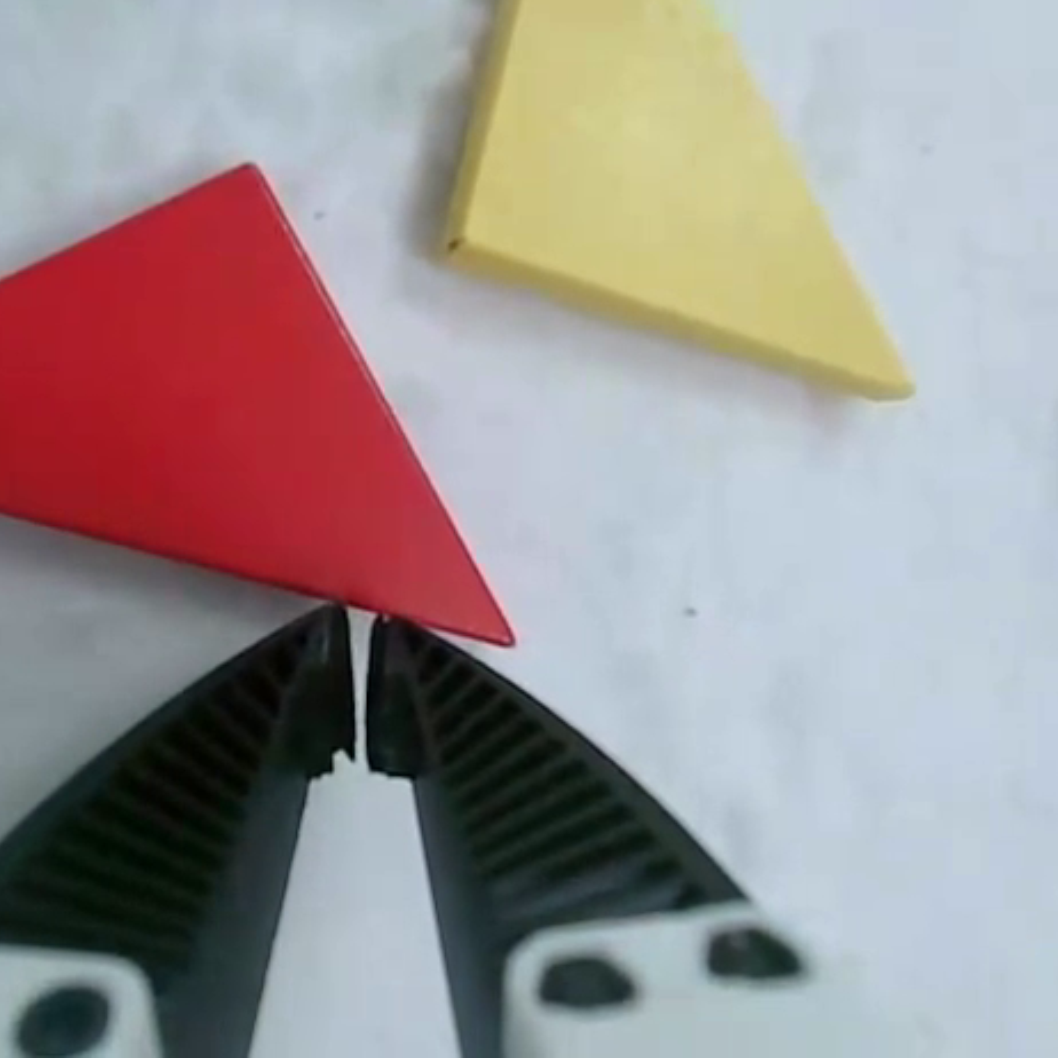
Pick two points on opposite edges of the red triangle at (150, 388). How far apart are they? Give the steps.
Physical span ~ 4.5 cm
Endpoints: (110, 541), (205, 182)
Apparent span = sqrt((205 - 110)**2 + (541 - 182)**2) = 371 px
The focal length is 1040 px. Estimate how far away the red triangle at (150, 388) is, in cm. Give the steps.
Depth = focal length * physical span / apparent span = 1040 * 4.5 / 371 = 12.6 cm
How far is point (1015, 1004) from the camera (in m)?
0.16
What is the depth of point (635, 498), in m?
0.15
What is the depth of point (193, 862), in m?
0.09
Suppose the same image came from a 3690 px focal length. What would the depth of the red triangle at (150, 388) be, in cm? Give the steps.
Depth = focal length * physical span / apparent span = 3690 * 4.5 / 371 = 44.8 cm
